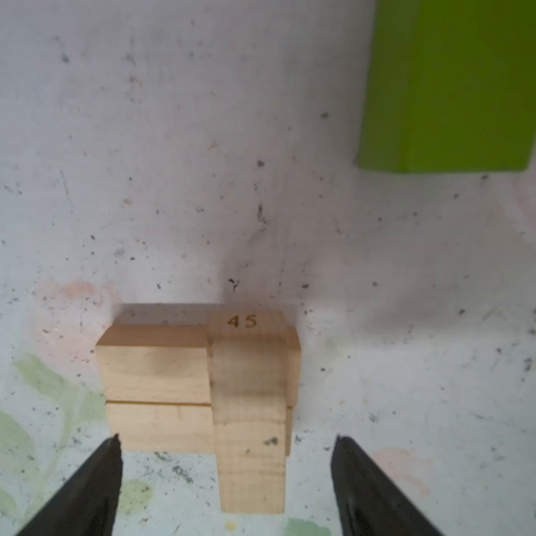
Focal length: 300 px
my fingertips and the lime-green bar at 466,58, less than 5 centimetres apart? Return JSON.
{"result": false}
